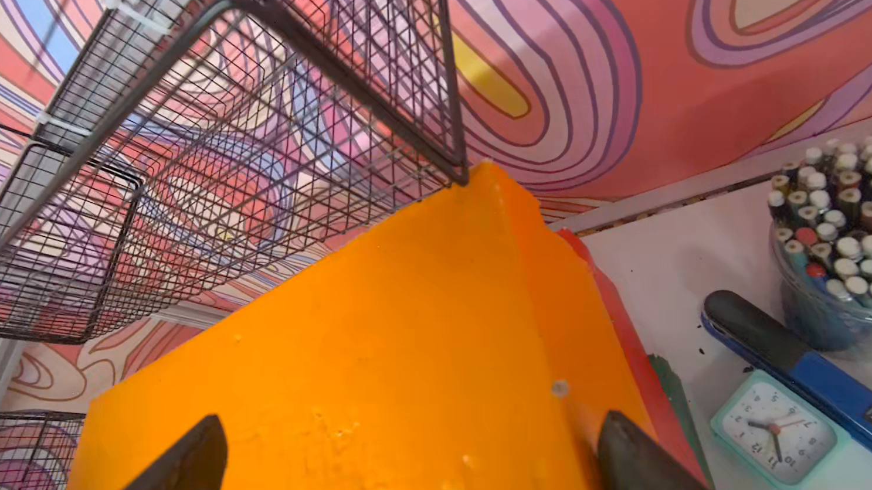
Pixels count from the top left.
In this image, how far are the gripper's fingertips from the small clock at [779, 435]?
A. 38.4 inches
B. 23.1 inches
C. 13.9 inches
D. 63.8 inches
C
